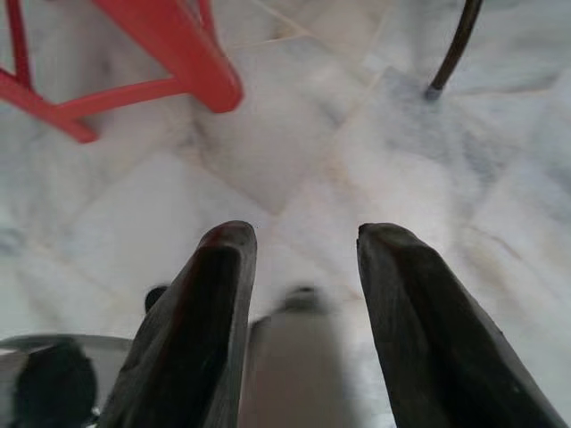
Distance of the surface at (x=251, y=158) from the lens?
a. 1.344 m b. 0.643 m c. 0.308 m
b. 0.643 m
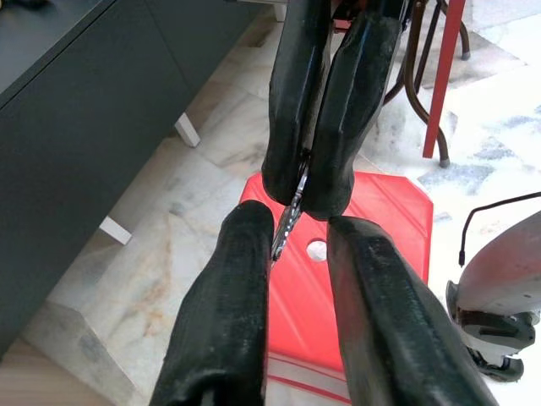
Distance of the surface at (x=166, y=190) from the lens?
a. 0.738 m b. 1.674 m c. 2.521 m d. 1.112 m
d. 1.112 m
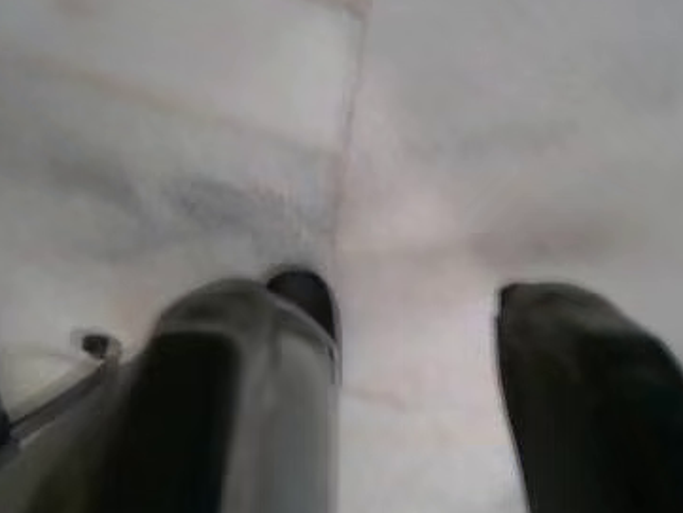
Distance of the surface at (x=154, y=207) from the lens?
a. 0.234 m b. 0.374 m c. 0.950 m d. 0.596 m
d. 0.596 m
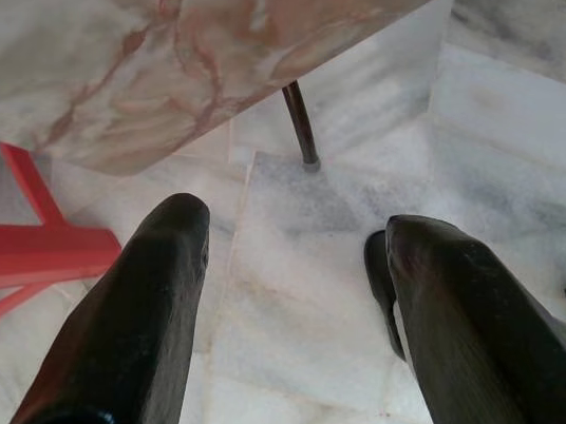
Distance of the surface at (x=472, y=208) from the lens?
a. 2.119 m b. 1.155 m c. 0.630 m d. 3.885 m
c. 0.630 m
